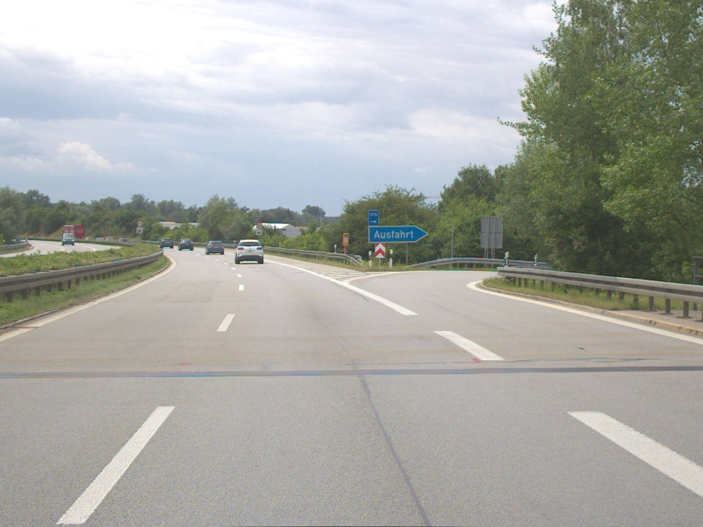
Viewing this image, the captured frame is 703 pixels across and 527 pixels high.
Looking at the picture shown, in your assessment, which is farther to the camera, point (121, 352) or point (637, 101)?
point (637, 101)

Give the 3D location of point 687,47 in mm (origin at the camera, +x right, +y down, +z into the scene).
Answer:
(8411, -5381, 37731)

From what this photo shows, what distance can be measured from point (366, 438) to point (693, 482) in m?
3.14

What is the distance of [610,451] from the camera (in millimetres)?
11183

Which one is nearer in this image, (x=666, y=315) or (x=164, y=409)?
(x=164, y=409)

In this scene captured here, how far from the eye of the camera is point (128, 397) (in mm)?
15435

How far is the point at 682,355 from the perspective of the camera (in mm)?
20072

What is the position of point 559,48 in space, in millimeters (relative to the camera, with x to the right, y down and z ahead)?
(6597, -6778, 47718)

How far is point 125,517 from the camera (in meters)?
8.59

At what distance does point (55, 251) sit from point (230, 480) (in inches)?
1377

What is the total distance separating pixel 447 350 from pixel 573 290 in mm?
19431

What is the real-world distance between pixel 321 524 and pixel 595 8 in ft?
141

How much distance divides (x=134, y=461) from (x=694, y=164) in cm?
3210

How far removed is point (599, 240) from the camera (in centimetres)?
4640

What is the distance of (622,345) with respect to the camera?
22.5 m

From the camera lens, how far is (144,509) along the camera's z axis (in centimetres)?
888

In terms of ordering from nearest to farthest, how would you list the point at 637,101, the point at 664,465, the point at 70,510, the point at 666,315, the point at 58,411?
the point at 70,510 < the point at 664,465 < the point at 58,411 < the point at 666,315 < the point at 637,101

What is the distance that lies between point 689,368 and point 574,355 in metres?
2.28

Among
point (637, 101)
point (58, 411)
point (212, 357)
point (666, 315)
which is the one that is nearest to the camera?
point (58, 411)

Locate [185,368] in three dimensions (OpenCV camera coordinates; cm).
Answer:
(-210, 132, 1898)

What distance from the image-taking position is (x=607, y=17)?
162ft

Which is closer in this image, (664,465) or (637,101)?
(664,465)

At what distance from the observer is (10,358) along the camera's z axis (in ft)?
67.1
